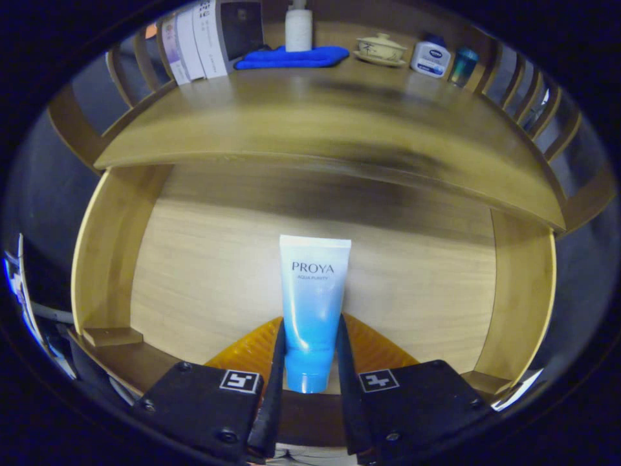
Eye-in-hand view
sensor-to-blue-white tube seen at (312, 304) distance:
12 centimetres.
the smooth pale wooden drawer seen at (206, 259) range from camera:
21 centimetres.
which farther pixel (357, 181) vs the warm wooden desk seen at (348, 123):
Pixel (357, 181).
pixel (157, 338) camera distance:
17 centimetres.
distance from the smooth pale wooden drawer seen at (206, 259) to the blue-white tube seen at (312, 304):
15 centimetres.
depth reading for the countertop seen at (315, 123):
12 centimetres.
